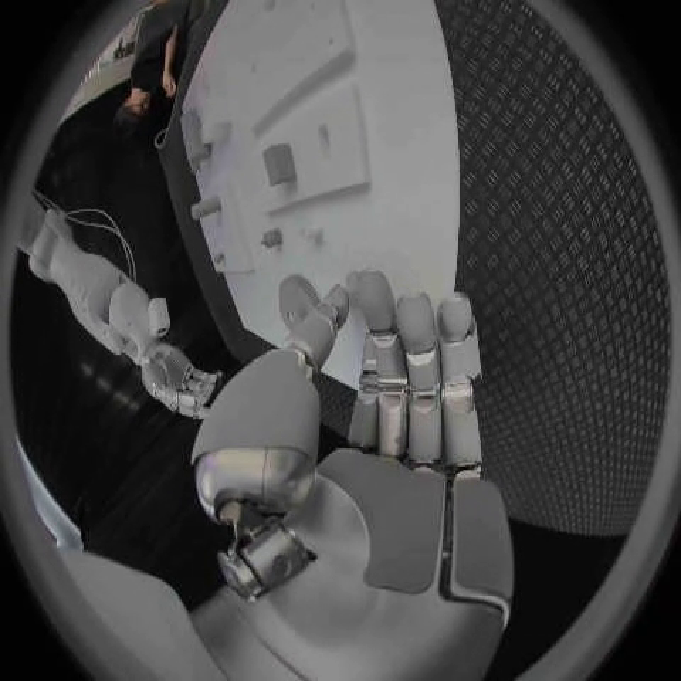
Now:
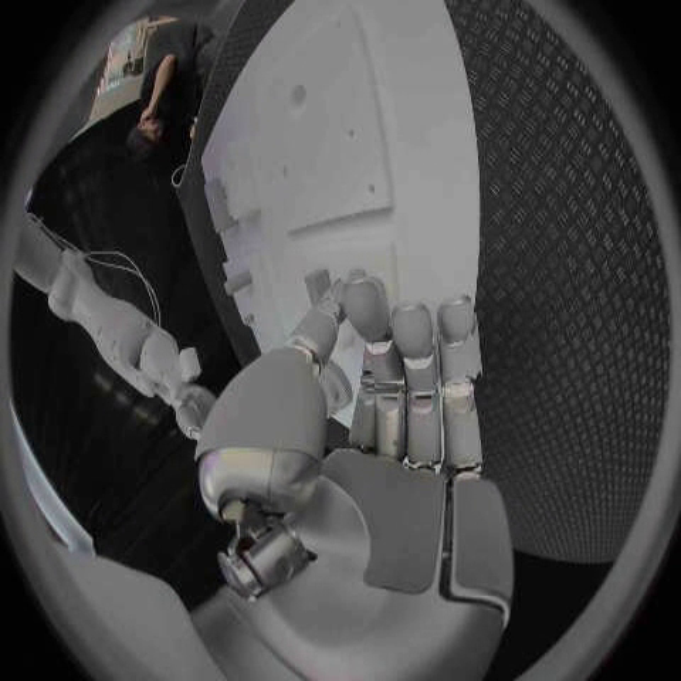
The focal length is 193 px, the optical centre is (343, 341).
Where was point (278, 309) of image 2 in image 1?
[245, 232]
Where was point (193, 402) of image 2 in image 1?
[162, 361]
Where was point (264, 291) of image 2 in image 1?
[232, 216]
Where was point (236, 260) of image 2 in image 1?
[208, 195]
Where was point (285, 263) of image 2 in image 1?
[251, 169]
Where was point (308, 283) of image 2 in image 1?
[266, 156]
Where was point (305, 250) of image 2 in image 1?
[270, 141]
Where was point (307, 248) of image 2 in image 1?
[271, 140]
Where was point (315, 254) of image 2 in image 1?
[278, 138]
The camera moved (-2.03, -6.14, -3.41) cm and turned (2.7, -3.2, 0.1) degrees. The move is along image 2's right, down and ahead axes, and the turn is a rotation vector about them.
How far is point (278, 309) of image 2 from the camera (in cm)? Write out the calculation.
Match in image 1: (245, 232)
Lens distortion: too large to triangulate
Estimated depth ≈ 24.4 cm
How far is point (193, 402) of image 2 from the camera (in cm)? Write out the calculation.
Match in image 1: (162, 361)
Lens distortion: too large to triangulate
Estimated depth ≈ 31.5 cm
